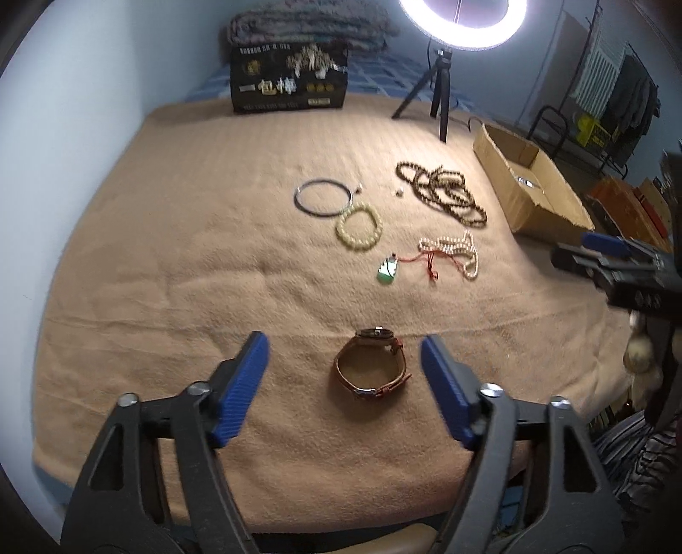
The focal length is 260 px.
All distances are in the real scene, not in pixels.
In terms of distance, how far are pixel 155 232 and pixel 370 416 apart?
0.303 meters

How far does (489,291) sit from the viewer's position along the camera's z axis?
0.855 feet

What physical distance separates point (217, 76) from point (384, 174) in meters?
0.873

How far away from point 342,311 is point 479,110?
0.888m

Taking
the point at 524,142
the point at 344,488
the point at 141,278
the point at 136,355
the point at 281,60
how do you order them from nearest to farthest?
the point at 344,488
the point at 136,355
the point at 141,278
the point at 281,60
the point at 524,142

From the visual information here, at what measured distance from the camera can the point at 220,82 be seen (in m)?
0.659

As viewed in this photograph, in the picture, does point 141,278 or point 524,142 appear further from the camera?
point 524,142

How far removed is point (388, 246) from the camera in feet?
0.916

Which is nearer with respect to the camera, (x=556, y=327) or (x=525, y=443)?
(x=525, y=443)

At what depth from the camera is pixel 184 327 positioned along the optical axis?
204mm

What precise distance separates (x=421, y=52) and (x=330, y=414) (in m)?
1.892

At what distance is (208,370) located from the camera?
0.616 ft

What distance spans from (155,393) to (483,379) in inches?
11.64

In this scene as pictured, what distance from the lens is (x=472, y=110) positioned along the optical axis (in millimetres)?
676

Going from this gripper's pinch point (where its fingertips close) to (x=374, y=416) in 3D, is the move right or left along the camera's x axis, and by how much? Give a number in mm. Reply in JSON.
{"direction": "right", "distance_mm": 26}

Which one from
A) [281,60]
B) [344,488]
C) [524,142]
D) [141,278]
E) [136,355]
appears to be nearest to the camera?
[344,488]

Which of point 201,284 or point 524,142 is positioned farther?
point 524,142

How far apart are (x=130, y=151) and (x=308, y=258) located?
455 millimetres

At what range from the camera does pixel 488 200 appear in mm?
358

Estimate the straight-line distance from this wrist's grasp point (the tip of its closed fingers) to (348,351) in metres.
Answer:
0.088

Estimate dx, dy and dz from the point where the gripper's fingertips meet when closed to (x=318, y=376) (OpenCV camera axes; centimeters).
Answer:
(-1.9, 5.1, 6.8)

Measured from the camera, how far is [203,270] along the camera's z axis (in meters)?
0.238

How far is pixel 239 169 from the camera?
33.1 cm

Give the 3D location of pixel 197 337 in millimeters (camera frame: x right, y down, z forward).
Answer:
(-128, 60, 202)

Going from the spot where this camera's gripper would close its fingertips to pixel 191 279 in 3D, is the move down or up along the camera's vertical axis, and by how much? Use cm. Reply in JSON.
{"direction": "up", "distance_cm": 2.5}

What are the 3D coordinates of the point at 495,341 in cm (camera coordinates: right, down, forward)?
(15.6, 7.4, 22.8)

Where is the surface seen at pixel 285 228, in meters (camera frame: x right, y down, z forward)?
(-0.061, -0.045, 0.278)
